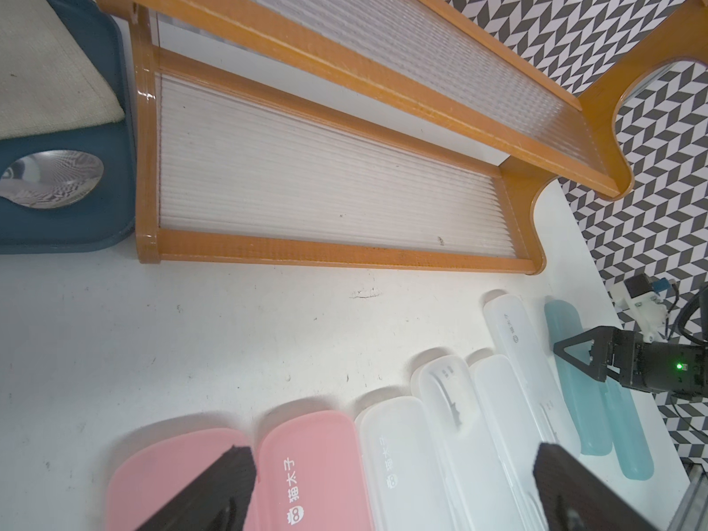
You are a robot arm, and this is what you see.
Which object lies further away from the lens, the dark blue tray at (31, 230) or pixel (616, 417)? Pixel (616, 417) lies farther out.
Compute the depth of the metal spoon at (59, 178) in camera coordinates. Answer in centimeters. The depth is 21.4 centimeters.
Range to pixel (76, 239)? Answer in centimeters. About 21.7 centimeters from the camera.
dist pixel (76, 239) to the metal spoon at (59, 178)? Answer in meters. Around 0.038 meters, point to point.
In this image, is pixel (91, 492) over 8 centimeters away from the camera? Yes
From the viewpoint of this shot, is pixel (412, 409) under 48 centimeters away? Yes
